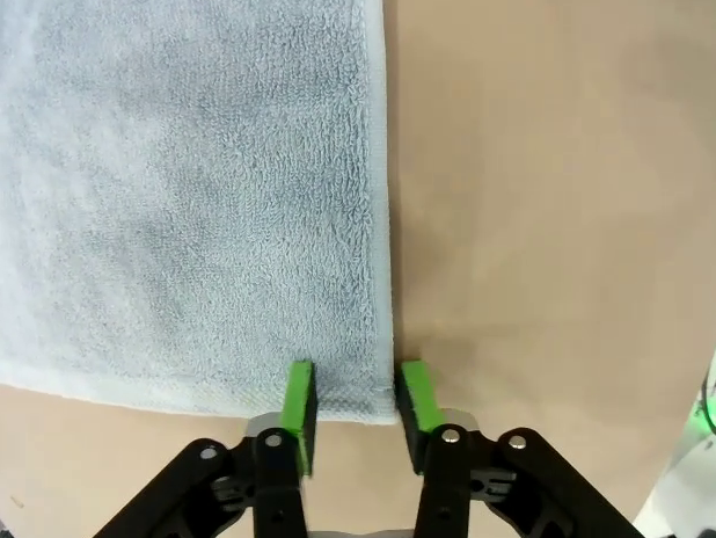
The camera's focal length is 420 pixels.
Measured from the camera, is the surface at (465, 97) farther than the surface at (371, 278)? Answer yes or no. no
Measured from the camera, is the surface at (391, 462) farther than the table at (545, 219)? Answer yes or no. yes
How far away does the surface at (2, 184) sit from the point where this was shot, in m? A rough figure will do. 0.14
Tell me the distance between the camera and the surface at (161, 263). Answer in m. A rough figure will do. 0.15
depth from camera for the surface at (305, 398)
Answer in m. A rough figure will do. 0.13
What's the as-the-crow-flies distance from the table at (545, 219) to the surface at (465, 97), in m? A rough figure will do. 0.05
Any idea how far the surface at (305, 398) is from the surface at (391, 462), in m? A rough figure will do. 0.07
Give the depth of the surface at (184, 355) relative to the camera. Answer in m. A rough figure will do. 0.16
